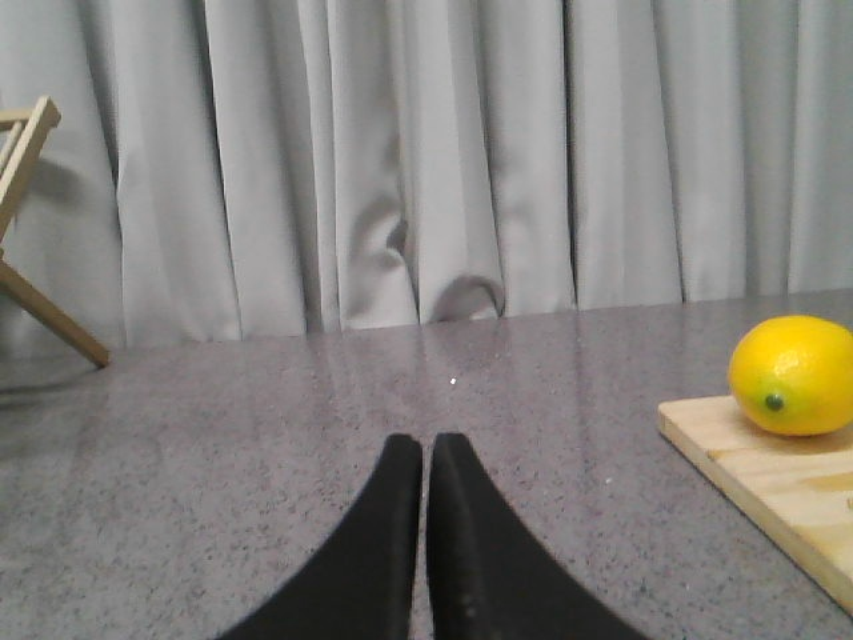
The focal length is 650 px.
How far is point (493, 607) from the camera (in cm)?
6.7
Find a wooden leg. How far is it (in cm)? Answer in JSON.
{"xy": [16, 287], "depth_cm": 56.8}
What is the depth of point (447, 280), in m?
0.729
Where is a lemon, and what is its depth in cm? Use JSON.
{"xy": [792, 363], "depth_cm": 33.7}
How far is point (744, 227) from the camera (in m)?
0.740
